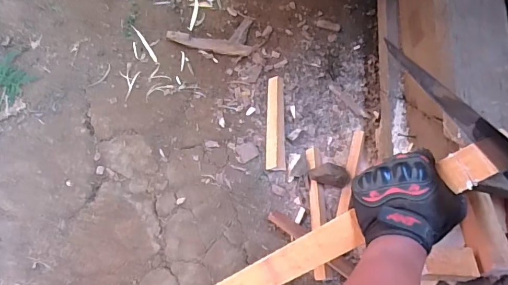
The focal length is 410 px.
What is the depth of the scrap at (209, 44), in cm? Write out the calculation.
Endpoints: (166, 36), (252, 51)
True span ≈ 17.2 cm
Span in pixels = √((252 − 166)² + (51 − 36)²) = 87 px
Depth = focal length × true span ÷ span in pixels = 410 × 17.2 ÷ 87 = 81.1 cm
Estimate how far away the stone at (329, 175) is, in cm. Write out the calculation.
Endpoints: (309, 171), (350, 179)
True span ≈ 7.3 cm
Span in pixels = √((350 − 309)² + (179 − 171)²) = 42 px
Depth = focal length × true span ÷ span in pixels = 410 × 7.3 ÷ 42 = 71.3 cm
